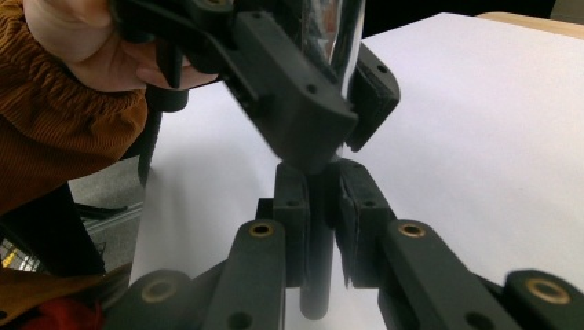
Let me check the distance from the makeup brush located at (317,261) to point (566,277).
Answer: ~14.8 centimetres
Report the depth value at the makeup brush located at (317,261).
Answer: ~9.4 centimetres
Point (216,118) is further than point (241,208) by how much?
Answer: ~13.8 centimetres
What's the camera depth reading for point (561,103)?
Answer: ~25.8 centimetres
